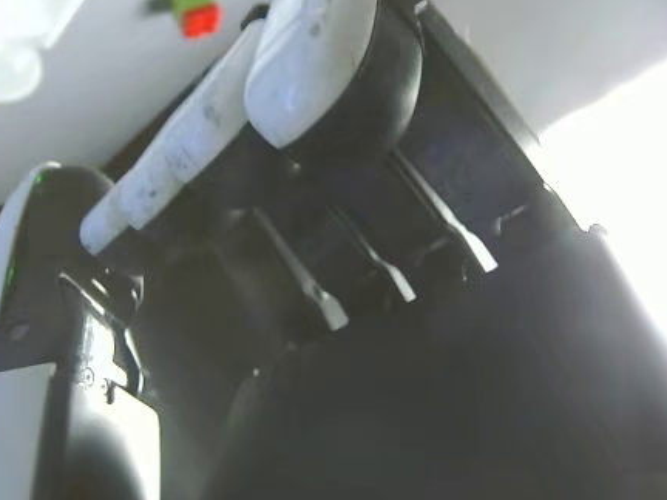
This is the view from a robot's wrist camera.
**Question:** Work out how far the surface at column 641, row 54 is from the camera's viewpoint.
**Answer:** roughly 51.7 centimeters

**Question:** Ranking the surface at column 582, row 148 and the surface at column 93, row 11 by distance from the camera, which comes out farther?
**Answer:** the surface at column 582, row 148

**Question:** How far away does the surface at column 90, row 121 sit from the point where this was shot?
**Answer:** roughly 53.2 centimeters

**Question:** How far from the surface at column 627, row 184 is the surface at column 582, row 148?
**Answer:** roughly 6.8 centimeters

